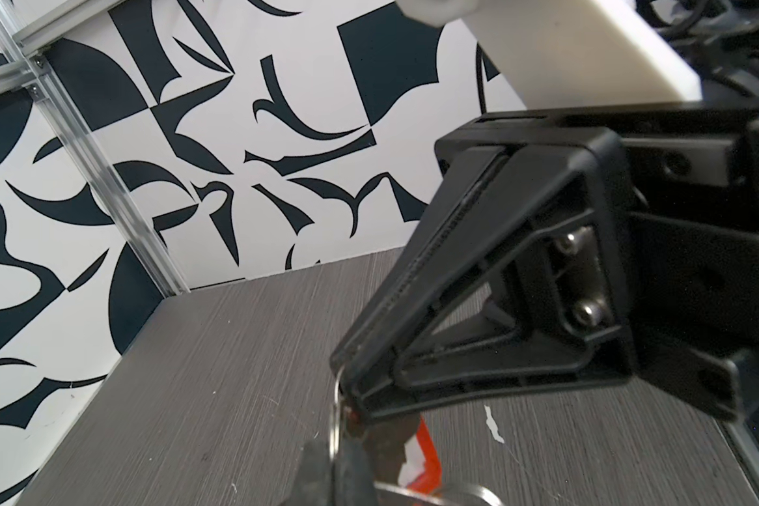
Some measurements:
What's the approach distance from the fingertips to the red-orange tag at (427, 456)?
roughly 0.023 m
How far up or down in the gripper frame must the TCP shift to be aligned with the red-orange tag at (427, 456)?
down 0.026 m
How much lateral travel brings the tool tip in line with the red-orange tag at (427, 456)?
right 0.030 m
